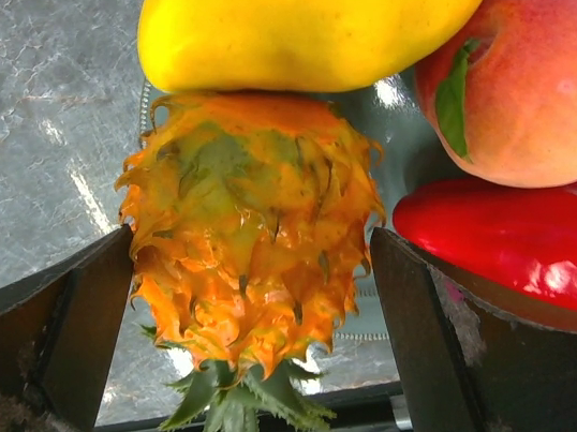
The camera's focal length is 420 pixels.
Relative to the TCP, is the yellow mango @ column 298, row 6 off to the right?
yes

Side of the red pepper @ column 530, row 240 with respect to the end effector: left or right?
right

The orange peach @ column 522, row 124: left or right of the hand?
right

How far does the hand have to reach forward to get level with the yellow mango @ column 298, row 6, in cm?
~3.7 cm

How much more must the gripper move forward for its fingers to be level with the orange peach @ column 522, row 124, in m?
~0.011 m

